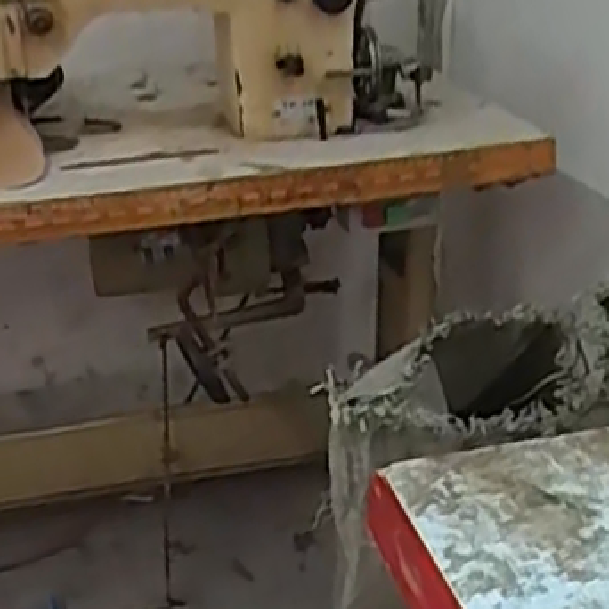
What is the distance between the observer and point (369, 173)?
994 millimetres

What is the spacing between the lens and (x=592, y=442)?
54.9cm

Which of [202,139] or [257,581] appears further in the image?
[257,581]

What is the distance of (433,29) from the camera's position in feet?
4.995

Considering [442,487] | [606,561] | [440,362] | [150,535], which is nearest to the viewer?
[606,561]

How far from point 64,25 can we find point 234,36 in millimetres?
164

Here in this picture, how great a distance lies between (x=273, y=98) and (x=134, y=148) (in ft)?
0.506

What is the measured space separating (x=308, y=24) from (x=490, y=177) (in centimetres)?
23.2

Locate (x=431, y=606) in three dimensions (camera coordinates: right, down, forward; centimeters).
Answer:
(5.8, 13.7, 46.8)

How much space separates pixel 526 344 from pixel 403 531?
0.503 meters

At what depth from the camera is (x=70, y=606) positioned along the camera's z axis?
153.2 cm

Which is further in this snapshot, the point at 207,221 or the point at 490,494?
the point at 207,221

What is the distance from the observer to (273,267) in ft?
4.417

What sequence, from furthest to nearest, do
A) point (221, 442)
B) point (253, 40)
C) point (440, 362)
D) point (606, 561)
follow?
point (221, 442)
point (253, 40)
point (440, 362)
point (606, 561)

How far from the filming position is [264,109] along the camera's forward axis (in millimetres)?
1088

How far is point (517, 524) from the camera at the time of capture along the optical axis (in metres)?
0.491

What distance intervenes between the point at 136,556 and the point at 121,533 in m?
0.056

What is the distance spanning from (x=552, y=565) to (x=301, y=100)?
2.278 ft

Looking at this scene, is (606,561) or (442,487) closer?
(606,561)

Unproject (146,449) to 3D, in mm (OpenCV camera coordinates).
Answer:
(-220, 202, 1432)

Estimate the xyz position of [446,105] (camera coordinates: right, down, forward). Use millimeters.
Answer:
(151, -212, 1158)

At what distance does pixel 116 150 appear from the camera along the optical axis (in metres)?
1.054

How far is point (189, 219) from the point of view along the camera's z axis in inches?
38.59
